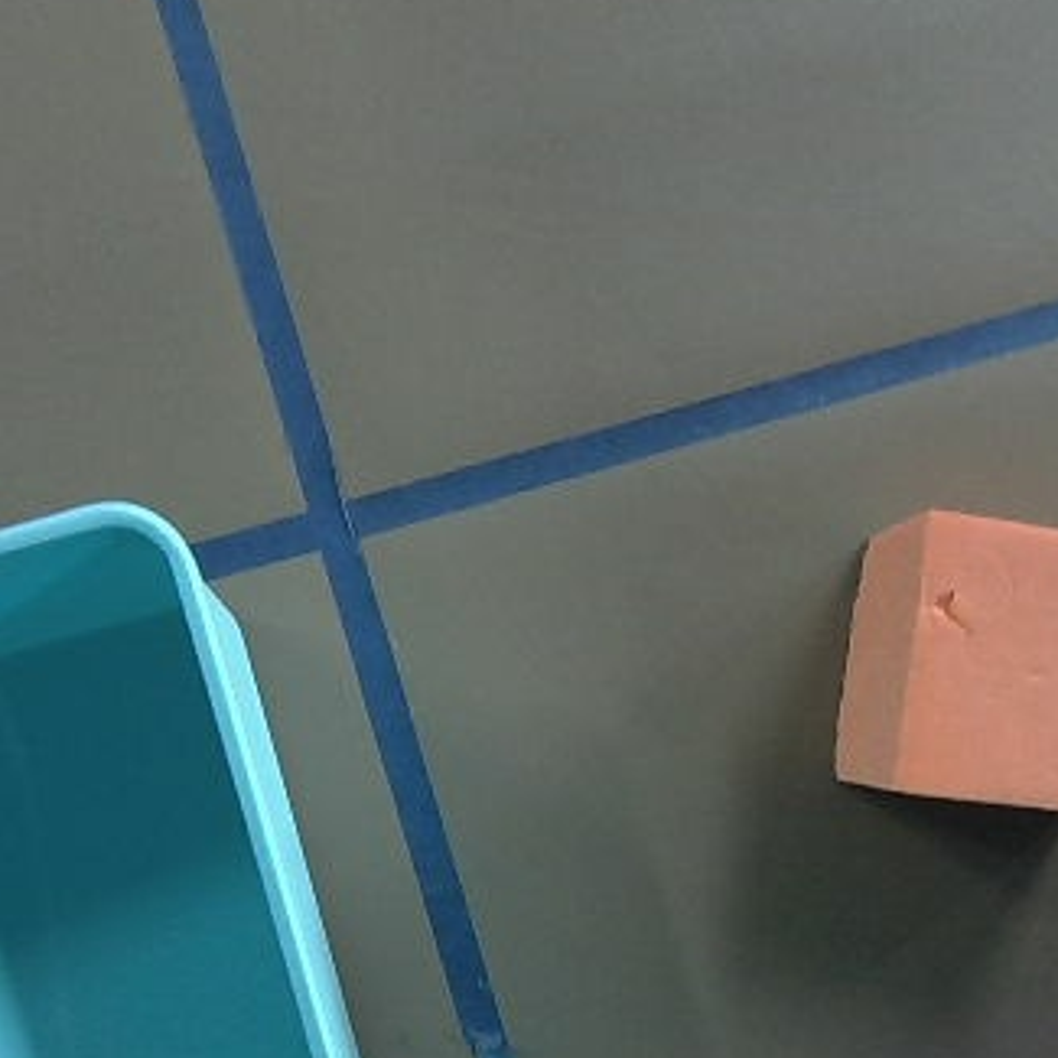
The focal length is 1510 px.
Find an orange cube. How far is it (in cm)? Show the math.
Pixel: (1020, 662)
Edge pixels: (1004, 802), (1040, 528)
Span in pixels = sqrt((1040 - 1004)**2 + (802 - 528)**2) = 276 px
Real span ~ 5.9 cm
Depth = focal length * real span / span in pixels = 1510 * 5.9 / 276 = 32.3 cm
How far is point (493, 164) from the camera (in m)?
0.374
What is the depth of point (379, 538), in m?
0.372
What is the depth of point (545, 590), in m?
0.374
